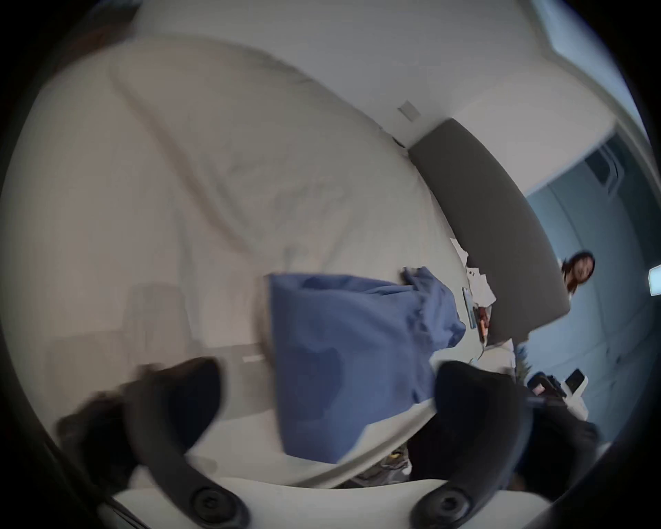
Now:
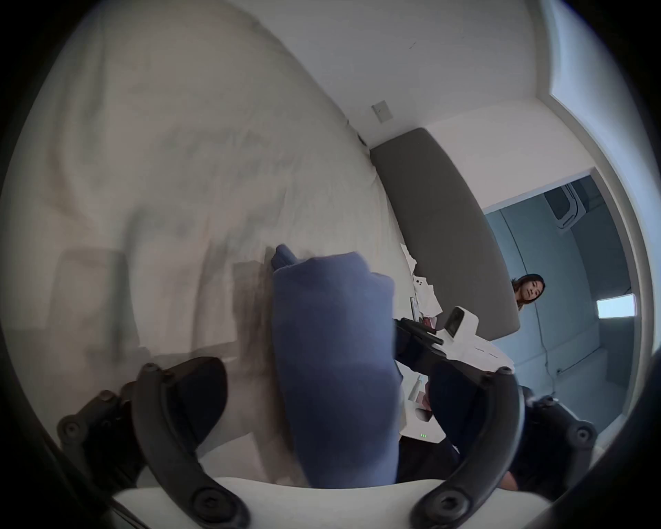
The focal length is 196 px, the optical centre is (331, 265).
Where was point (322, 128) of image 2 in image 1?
[362, 154]
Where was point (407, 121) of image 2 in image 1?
[434, 114]
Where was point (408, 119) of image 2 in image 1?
[435, 113]
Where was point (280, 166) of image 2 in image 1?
[344, 204]
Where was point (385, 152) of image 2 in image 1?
[422, 150]
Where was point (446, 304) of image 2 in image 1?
[498, 293]
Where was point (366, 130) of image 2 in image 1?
[400, 131]
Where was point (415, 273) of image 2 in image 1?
[468, 264]
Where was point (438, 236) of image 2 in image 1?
[484, 225]
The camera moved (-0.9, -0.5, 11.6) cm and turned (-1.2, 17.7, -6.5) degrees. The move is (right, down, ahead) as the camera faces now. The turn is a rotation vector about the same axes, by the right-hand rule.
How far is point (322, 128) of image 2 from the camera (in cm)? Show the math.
In image 1: (362, 154)
Lens distortion: too large to triangulate
Depth by eye: about 38.7 cm
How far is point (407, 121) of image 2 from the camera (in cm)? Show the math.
In image 1: (434, 114)
Lens distortion: too large to triangulate
Depth by eye: about 113.0 cm
